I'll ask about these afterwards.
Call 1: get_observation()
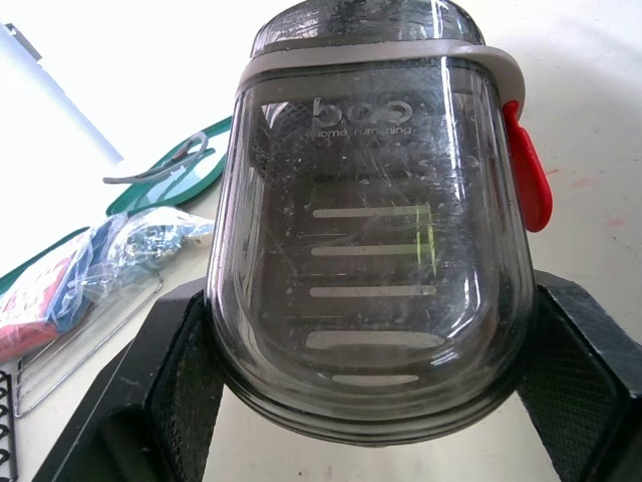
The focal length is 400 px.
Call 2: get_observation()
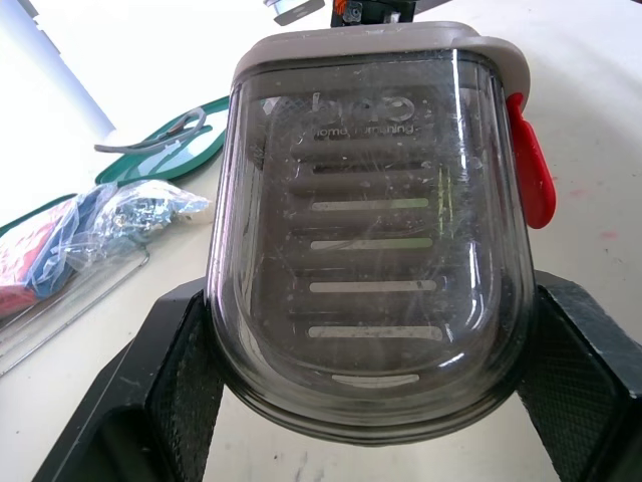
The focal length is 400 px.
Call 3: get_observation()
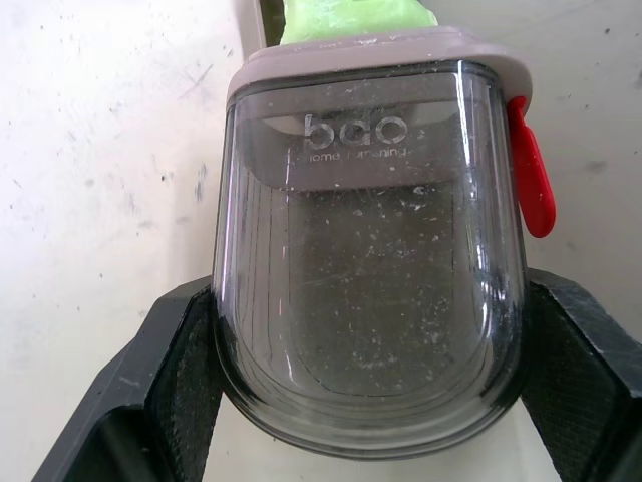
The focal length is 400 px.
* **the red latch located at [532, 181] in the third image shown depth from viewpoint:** 8.1 centimetres
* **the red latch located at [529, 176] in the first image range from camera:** 8.7 centimetres
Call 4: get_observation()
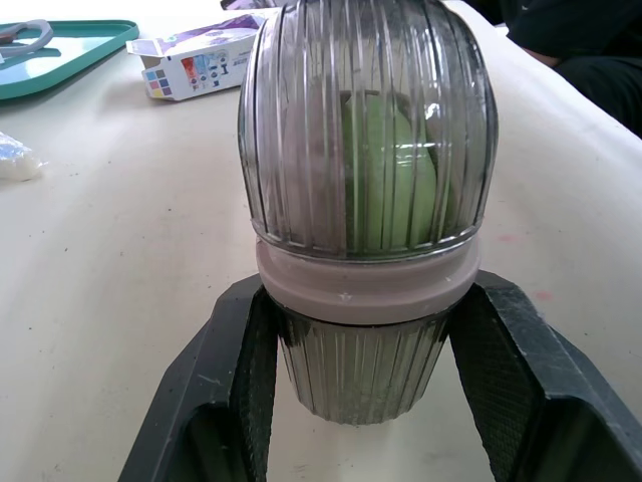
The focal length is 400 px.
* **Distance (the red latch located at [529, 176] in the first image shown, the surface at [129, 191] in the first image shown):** 56.7 centimetres
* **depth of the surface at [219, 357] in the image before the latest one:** 8.2 centimetres
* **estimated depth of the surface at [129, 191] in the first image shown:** 55.0 centimetres
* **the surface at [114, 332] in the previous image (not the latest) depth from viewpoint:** 11.4 centimetres
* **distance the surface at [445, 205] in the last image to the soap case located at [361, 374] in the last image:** 3.9 centimetres
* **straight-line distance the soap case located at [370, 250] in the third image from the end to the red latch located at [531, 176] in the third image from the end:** 4.1 centimetres
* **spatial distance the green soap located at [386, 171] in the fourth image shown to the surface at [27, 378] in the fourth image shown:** 15.3 centimetres
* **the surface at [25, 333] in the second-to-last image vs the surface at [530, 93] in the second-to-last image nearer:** The surface at [530, 93] in the second-to-last image
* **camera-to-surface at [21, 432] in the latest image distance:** 12.4 centimetres
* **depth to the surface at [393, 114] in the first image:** 8.5 centimetres
